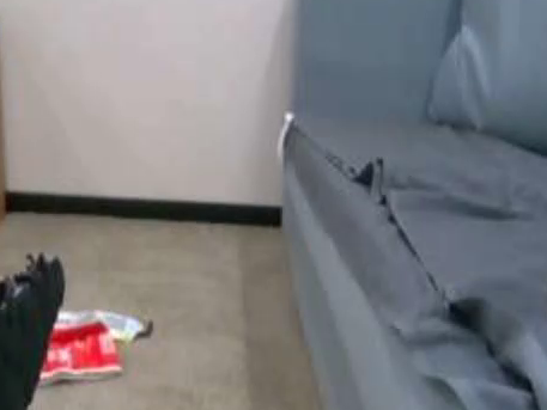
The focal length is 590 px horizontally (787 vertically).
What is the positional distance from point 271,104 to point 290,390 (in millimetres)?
861

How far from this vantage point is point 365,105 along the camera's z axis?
63.37 inches

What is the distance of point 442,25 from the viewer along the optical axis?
1588 millimetres

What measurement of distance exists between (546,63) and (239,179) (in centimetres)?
89.4

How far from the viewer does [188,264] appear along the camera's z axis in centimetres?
151.1

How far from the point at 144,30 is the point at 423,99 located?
795mm

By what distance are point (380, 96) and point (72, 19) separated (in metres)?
0.88

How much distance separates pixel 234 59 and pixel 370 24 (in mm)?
401

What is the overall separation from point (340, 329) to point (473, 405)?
318 millimetres

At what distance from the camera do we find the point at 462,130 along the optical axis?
1.38m

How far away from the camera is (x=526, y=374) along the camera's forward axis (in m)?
0.37

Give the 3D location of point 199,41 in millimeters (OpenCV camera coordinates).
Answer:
(-217, -352, 1720)

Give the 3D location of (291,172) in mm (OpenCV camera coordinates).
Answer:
(37, -50, 1274)

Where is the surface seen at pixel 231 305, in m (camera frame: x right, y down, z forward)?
(-0.098, 0.176, 1.333)

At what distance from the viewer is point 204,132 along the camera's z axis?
5.788 feet

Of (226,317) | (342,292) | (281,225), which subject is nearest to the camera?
(342,292)

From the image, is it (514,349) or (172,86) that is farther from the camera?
(172,86)

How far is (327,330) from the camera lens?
0.78 meters

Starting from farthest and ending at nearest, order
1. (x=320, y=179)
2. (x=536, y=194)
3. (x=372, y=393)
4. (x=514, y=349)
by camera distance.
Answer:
(x=320, y=179)
(x=536, y=194)
(x=372, y=393)
(x=514, y=349)

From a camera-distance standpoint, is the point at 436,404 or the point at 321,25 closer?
the point at 436,404

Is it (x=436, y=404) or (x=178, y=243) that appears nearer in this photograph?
(x=436, y=404)

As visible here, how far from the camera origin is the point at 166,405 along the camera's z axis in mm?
977

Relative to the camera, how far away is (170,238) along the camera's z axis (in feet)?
5.46
